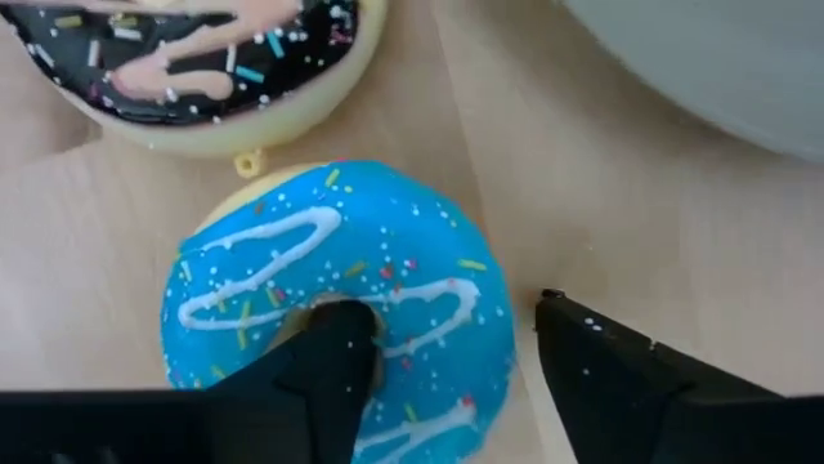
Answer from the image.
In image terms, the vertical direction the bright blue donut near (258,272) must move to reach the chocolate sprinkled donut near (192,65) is up.
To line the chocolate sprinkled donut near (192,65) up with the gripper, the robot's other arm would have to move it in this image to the right.
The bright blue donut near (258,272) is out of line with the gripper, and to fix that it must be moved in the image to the right.
